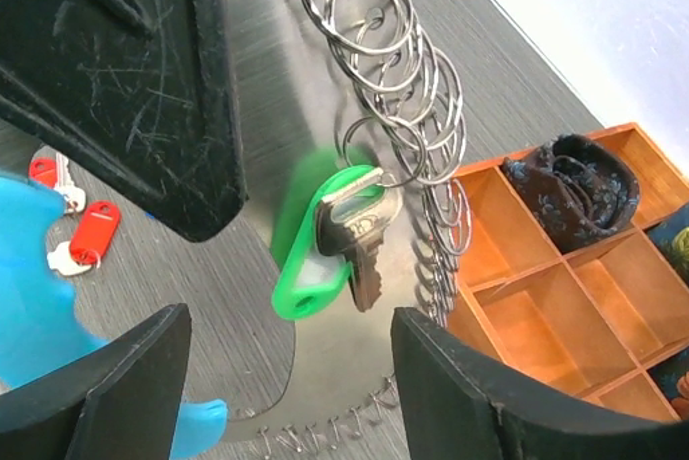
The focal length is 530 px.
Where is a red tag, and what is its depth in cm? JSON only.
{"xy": [87, 247], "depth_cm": 33.2}
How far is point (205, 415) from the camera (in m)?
0.160
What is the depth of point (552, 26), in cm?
56.2
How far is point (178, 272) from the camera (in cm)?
34.2
